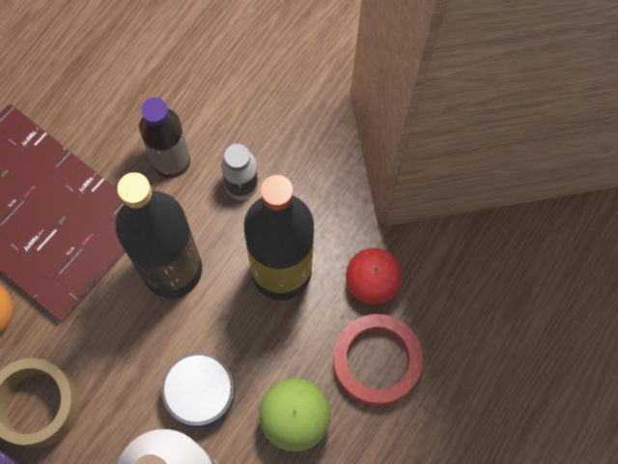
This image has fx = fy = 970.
Let me check the distance from the can near <198, 390> to the bottle near <239, 172>. 26.3 cm
Has the can near <198, 390> got more than 50 cm of space between it and the camera? yes
farther from camera: the surface at <58, 43> than the surface at <373, 100>? yes
